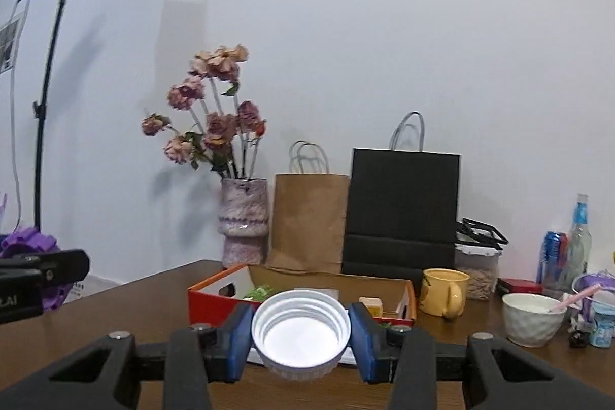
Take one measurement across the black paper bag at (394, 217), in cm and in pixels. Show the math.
Physical size ~ 25.6 cm
Edge pixels: (345, 213), (456, 223)
Apparent size = sqrt((456 - 345)**2 + (223 - 213)**2) = 111 px
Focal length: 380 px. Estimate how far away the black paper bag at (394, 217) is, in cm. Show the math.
Distance from the camera = focal length * physical size / apparent size = 380 * 25.6 / 111 = 87.6 cm
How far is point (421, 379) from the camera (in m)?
0.07
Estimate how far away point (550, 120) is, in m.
0.79
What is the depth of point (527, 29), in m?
0.78
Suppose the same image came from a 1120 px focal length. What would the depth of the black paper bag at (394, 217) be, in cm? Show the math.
Distance from the camera = focal length * physical size / apparent size = 1120 * 25.6 / 111 = 258.3 cm
